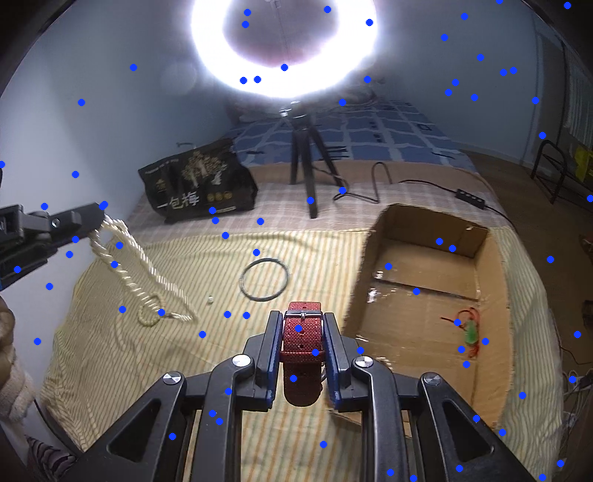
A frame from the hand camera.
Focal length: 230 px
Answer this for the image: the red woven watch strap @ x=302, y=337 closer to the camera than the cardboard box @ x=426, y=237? Yes.
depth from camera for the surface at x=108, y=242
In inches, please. About 18.4in.
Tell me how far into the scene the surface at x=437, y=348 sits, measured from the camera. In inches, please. About 8.2in.
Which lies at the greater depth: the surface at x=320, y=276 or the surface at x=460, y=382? The surface at x=320, y=276.
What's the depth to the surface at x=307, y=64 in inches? About 9.6in.
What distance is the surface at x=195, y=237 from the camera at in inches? About 15.8in.
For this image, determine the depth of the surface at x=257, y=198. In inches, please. About 18.2in.
